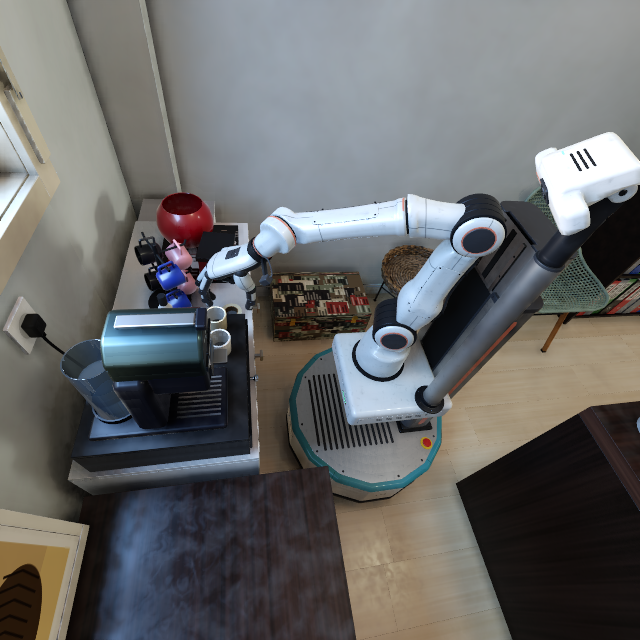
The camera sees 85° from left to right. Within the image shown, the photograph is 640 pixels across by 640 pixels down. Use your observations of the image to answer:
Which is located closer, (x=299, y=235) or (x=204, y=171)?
(x=299, y=235)

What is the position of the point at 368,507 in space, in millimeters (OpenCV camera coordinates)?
(198, 767, 1423)

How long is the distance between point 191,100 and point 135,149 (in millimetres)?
262

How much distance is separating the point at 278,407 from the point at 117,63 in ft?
4.531

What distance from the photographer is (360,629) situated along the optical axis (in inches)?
46.63

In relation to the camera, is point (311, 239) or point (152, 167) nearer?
point (311, 239)

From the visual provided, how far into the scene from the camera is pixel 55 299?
81.0cm

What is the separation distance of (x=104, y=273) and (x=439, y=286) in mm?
1001

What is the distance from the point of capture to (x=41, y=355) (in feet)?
2.451

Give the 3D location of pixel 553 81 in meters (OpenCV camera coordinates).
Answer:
(0.907, -0.926, 1.351)

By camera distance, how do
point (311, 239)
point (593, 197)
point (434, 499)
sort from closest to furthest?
point (593, 197), point (311, 239), point (434, 499)

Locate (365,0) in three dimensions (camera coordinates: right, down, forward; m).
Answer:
(0.140, -0.986, 1.074)

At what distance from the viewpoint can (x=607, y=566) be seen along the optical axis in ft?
2.885

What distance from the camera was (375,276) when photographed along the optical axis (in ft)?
6.825

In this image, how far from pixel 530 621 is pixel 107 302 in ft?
5.637

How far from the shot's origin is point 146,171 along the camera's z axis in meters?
1.299

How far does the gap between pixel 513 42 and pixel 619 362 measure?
189.6 cm

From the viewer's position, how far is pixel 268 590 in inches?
27.77

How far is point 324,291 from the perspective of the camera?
6.046 ft

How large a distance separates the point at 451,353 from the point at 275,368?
0.978 metres

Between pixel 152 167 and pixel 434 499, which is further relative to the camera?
pixel 434 499

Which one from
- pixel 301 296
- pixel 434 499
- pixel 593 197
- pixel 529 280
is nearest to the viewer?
pixel 593 197

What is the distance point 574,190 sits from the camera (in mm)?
466
